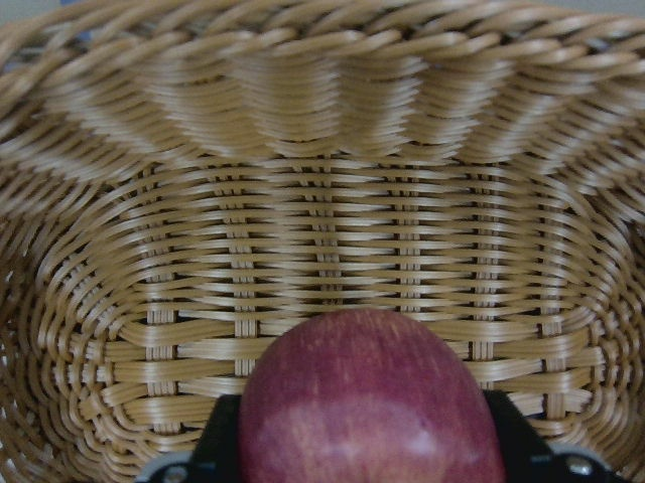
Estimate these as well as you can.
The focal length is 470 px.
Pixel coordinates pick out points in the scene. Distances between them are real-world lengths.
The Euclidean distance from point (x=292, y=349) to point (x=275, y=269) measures 5.4 cm.
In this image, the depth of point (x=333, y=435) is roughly 10.8 cm.
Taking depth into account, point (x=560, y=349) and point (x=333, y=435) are 13.0 cm apart.
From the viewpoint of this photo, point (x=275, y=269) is 18.3 cm away.
